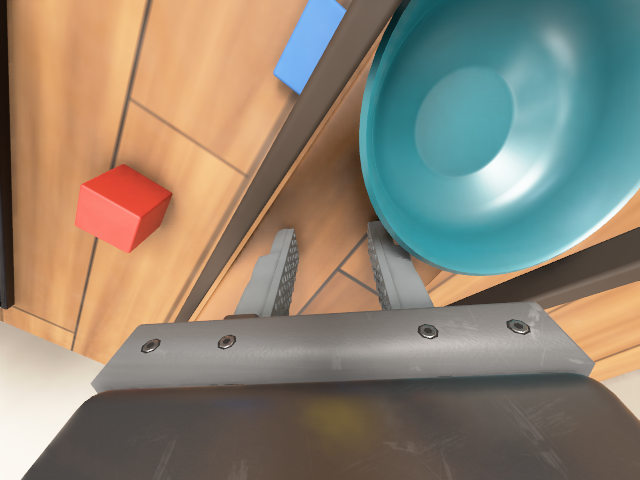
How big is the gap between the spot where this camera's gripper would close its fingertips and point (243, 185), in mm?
108

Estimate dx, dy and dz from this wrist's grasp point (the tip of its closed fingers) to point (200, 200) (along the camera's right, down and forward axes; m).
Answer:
(-0.112, -0.035, 0.082)

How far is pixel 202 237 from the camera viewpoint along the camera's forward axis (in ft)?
0.885

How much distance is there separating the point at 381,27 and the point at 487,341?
80mm

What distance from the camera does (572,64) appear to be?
11.5cm

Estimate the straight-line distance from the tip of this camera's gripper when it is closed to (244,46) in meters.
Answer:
0.135

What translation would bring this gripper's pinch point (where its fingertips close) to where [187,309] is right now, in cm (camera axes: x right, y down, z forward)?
(-11.1, 5.4, 5.4)

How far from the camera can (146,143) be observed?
222 mm

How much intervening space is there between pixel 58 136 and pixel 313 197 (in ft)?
0.758

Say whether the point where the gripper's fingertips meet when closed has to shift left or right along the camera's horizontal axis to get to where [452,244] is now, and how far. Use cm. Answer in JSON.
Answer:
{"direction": "right", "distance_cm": 5.2}

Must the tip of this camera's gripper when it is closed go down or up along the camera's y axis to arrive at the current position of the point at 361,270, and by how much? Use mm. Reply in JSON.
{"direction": "down", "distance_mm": 19}

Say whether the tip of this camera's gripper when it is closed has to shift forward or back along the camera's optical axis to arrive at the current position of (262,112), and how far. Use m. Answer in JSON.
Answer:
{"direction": "forward", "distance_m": 0.034}

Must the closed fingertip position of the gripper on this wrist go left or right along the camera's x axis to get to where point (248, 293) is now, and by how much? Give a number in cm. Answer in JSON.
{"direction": "left", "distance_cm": 3.5}

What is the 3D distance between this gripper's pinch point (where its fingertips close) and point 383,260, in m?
0.048

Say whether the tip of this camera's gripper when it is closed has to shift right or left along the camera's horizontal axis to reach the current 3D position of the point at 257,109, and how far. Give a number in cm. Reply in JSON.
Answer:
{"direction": "left", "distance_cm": 5.1}

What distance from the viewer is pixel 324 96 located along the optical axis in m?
0.084

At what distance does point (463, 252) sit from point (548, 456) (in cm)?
8.8

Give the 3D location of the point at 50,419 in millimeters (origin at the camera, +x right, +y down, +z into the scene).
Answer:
(-533, 355, 552)

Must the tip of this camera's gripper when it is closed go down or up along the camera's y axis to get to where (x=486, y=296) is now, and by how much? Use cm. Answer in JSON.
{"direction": "down", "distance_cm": 2.9}

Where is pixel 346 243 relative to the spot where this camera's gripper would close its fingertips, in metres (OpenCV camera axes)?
(0.009, 0.002, 0.003)
